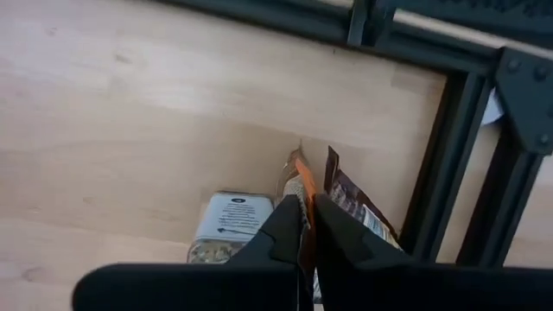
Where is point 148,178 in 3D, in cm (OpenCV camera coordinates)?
(-8.9, 1.5, 19.2)

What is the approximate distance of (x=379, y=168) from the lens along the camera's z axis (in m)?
0.204

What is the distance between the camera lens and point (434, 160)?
19.6cm

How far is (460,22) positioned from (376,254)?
0.189 meters

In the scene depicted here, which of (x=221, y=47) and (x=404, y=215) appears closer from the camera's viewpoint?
(x=221, y=47)

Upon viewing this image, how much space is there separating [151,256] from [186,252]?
0.025m

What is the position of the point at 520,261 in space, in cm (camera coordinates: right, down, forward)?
(19.7, 8.5, 22.3)

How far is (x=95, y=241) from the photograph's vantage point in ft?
0.649

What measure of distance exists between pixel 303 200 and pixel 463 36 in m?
0.169

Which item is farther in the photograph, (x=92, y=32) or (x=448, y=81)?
(x=448, y=81)

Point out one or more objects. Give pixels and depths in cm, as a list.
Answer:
- jar (226, 226): 14.7 cm

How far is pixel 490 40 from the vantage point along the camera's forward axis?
0.185 m

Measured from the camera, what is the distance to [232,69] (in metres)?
0.183

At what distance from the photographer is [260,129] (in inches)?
7.56

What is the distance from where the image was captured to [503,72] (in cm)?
17.7

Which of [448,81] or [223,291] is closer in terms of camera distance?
[223,291]

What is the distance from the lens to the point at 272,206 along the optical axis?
195mm

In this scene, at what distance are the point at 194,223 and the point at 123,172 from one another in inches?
2.38
